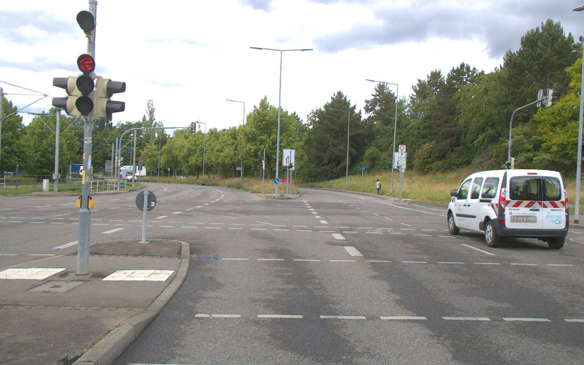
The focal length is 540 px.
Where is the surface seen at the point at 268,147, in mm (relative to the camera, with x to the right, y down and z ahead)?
(-2698, -3811, 60843)

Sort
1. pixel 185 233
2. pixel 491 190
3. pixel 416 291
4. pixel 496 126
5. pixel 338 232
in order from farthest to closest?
pixel 496 126, pixel 338 232, pixel 185 233, pixel 491 190, pixel 416 291

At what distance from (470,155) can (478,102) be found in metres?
6.33

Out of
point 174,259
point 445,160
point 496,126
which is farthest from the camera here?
point 445,160

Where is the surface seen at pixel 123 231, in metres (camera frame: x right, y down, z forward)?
(-4.53, 1.26, 14.59)

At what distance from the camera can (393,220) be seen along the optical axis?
71.0 feet

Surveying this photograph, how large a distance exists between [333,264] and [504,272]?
293 cm

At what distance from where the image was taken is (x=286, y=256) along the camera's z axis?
10670 millimetres

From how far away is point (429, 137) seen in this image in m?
72.3

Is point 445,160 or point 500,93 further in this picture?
point 445,160

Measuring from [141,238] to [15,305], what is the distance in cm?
685

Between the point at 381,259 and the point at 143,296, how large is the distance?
5.03 metres

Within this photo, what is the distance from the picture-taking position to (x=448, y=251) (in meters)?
11.7

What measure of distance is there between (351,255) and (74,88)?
19.3ft

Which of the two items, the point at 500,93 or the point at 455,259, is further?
the point at 500,93

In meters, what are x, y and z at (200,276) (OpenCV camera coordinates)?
(-1.41, 1.38, 8.36)

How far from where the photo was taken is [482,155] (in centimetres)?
6379

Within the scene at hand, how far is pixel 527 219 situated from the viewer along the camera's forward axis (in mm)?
11751

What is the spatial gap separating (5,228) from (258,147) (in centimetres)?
4590

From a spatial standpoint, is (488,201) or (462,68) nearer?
(488,201)

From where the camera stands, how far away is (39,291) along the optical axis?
23.1ft

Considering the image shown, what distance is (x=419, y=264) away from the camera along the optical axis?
973 cm

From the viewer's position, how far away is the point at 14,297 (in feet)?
21.8
